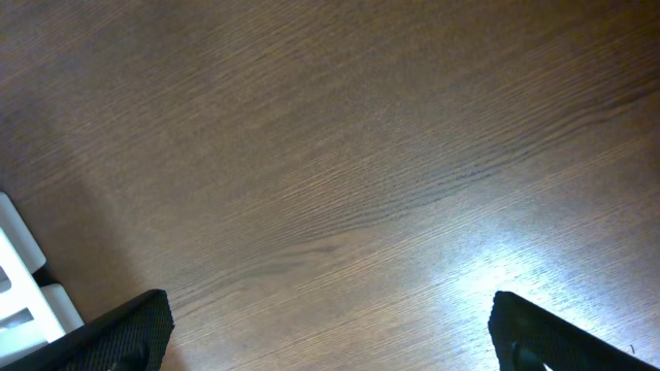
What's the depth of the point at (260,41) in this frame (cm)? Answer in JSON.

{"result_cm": 29.4}

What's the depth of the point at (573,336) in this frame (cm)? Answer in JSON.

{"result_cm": 6.6}

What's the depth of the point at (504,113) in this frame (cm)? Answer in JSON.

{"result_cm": 29.4}

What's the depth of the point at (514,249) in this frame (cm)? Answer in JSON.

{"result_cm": 31.1}

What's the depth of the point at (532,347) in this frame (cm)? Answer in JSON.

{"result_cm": 7.5}

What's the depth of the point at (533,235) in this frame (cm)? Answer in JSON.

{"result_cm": 30.8}

